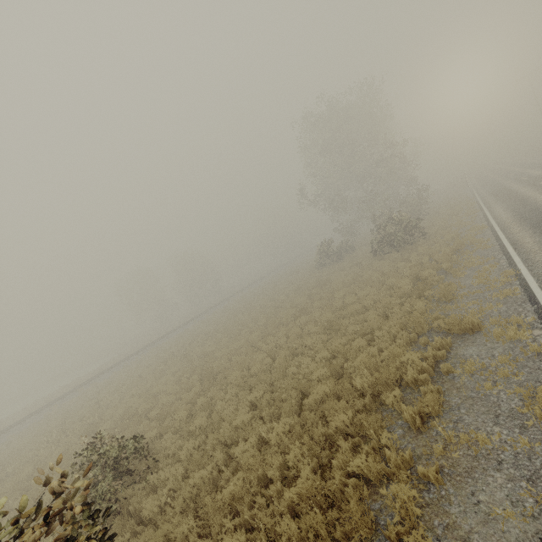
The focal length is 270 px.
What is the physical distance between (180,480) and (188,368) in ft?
33.2

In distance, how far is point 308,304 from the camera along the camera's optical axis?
1775 cm

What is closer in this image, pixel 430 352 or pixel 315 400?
pixel 430 352

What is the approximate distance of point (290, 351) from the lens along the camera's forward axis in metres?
12.0

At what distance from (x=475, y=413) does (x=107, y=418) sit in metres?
16.9

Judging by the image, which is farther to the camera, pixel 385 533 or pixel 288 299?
pixel 288 299

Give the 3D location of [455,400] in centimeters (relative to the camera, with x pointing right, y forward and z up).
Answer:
(395, 582, -279)

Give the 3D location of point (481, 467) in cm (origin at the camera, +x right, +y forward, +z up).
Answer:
(340, 438, -317)

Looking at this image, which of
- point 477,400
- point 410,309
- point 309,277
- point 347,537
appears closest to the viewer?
point 347,537

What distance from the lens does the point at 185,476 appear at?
7656 mm

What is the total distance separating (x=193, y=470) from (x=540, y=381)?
27.2 ft

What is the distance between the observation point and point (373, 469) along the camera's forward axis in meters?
4.88

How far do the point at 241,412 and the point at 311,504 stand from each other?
450 cm

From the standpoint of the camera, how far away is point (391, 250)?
73.6ft

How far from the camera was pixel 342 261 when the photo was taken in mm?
30172

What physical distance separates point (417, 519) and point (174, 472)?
6.04 meters

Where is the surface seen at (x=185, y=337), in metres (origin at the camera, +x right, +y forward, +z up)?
(-9.14, 29.11, -7.14)

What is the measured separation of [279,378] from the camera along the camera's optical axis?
10.2 m

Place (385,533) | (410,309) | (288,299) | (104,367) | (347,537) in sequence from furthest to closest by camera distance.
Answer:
(104,367), (288,299), (410,309), (347,537), (385,533)

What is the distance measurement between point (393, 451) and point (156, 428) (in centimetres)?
902

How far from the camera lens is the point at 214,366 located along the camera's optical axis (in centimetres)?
1553

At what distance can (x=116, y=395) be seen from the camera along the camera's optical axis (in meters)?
19.0

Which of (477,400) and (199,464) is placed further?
(199,464)
